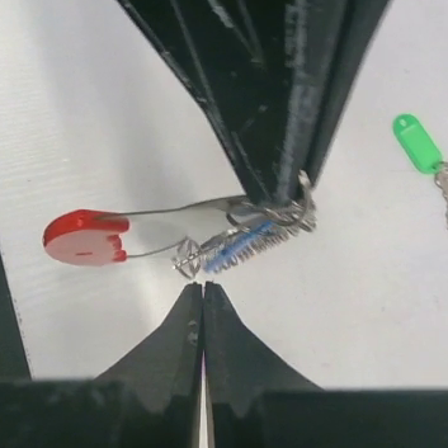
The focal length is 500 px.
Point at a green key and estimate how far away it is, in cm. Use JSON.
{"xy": [415, 141], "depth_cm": 35.4}
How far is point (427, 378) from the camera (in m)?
0.33
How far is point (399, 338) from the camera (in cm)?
33.3
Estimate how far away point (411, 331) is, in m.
0.34
